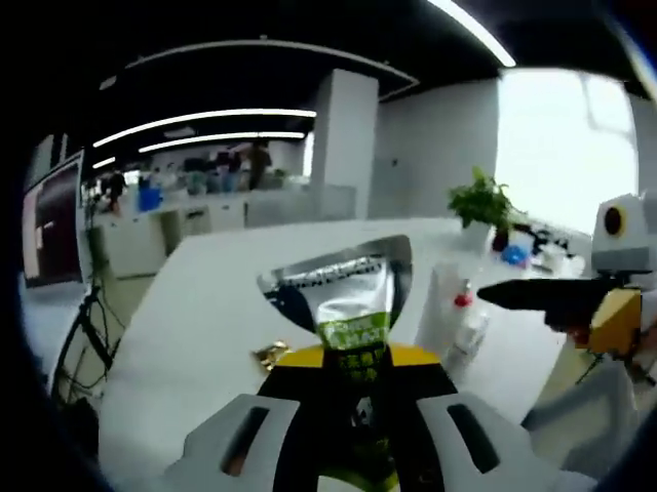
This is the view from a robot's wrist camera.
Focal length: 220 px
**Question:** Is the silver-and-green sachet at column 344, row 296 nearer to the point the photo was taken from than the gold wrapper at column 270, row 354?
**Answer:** yes

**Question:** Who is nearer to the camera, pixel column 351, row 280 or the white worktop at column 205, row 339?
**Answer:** pixel column 351, row 280

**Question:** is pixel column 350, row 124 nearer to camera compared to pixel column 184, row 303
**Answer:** no

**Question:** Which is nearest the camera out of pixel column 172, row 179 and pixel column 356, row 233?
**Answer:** pixel column 356, row 233

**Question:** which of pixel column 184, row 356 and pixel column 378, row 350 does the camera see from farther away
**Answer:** pixel column 184, row 356

